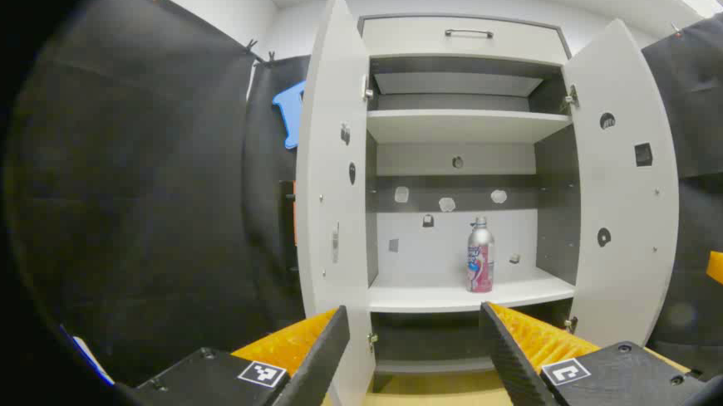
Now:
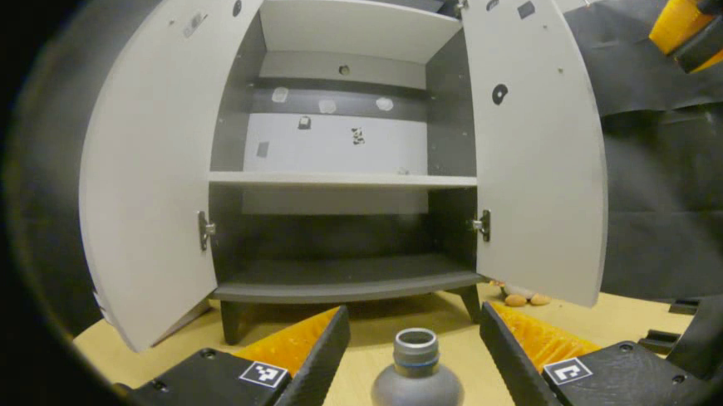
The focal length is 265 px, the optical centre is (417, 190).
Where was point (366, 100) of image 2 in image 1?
[481, 194]
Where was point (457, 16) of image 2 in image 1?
[566, 111]
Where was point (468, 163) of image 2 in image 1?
[570, 271]
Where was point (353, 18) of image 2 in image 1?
[462, 124]
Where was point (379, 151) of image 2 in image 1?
[494, 242]
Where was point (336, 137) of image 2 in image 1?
[457, 231]
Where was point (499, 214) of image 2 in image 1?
[582, 324]
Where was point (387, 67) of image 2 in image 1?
[498, 154]
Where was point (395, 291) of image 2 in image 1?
hidden
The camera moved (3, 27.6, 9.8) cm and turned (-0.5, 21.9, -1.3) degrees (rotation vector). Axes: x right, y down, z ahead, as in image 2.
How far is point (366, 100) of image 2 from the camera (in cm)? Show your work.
In image 1: (481, 194)
Lens distortion: too large to triangulate
Depth ≈ 65.8 cm
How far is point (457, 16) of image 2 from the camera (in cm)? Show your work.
In image 1: (566, 111)
Lens distortion: too large to triangulate
Depth ≈ 51.7 cm
